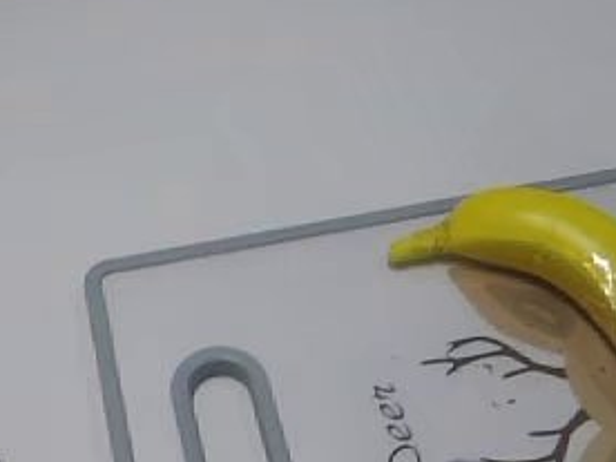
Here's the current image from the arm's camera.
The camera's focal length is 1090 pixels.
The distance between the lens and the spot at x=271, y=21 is 0.605 meters.
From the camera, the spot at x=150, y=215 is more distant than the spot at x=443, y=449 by 0.081 meters.
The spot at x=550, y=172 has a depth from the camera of 0.532 meters.
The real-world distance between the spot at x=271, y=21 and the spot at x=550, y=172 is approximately 0.176 meters.
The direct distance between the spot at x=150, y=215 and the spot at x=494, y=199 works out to 0.156 meters.
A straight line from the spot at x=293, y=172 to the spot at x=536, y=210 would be 0.119 meters long.
